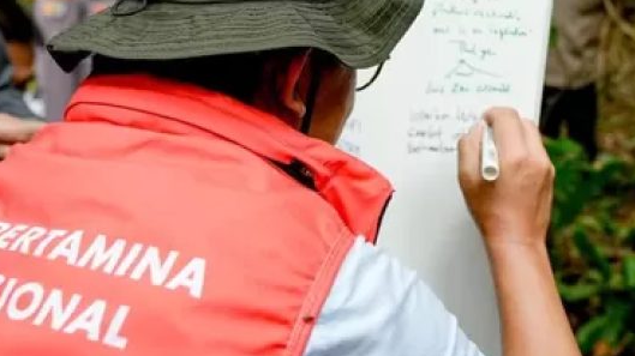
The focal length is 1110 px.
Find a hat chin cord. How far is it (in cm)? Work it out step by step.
Position in the image: (310, 98)
Opposite edges: (306, 134), (313, 59)
Size in the image = √((313 - 306)² + (134 - 59)²) = 75 px
Real size ≈ 7.2 cm
Depth = focal length · real size / size in the image = 1110 · 7.2 / 75 = 106.6 cm
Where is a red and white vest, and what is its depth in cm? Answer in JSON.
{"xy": [115, 279], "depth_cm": 82.0}
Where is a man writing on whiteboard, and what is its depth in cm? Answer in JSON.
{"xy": [205, 231], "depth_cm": 83.5}
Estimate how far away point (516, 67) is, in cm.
123.6
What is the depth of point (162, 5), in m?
0.981
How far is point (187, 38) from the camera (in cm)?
93.6
